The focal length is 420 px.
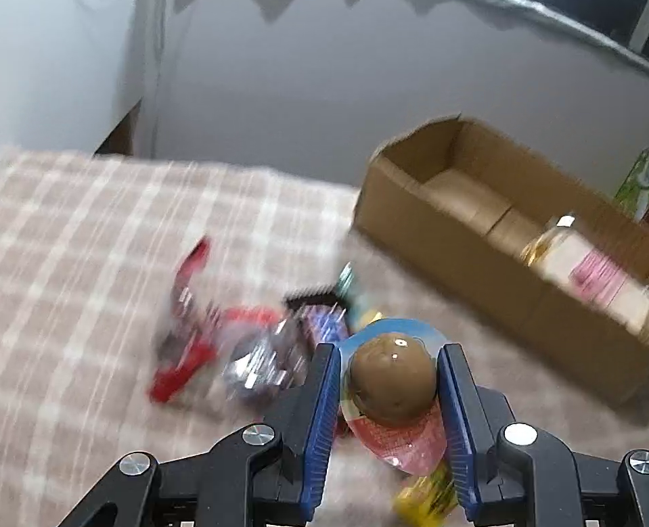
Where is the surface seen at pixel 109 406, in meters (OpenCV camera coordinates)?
(-0.112, 0.072, 0.184)

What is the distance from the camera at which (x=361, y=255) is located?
0.301 meters

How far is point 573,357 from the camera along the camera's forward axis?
0.238 meters

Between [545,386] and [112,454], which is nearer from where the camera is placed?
[112,454]

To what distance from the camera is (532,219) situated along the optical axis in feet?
1.221

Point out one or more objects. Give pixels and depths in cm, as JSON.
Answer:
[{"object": "round brown jelly cup", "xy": [391, 375], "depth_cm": 10.6}]

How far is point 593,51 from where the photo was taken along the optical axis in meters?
0.612

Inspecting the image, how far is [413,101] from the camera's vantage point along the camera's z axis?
71.4 cm

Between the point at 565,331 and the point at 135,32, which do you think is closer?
the point at 565,331

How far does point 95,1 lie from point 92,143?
212 mm

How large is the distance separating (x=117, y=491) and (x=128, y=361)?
159 mm

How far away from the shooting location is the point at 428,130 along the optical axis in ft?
1.122

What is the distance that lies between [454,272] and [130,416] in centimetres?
21.9

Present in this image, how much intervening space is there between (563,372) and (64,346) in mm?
319

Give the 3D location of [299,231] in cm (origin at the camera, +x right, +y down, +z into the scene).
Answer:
(-1.9, -2.3, 30.7)

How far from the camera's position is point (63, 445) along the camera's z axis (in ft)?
0.532

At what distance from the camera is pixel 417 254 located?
288 millimetres

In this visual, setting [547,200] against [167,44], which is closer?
[547,200]
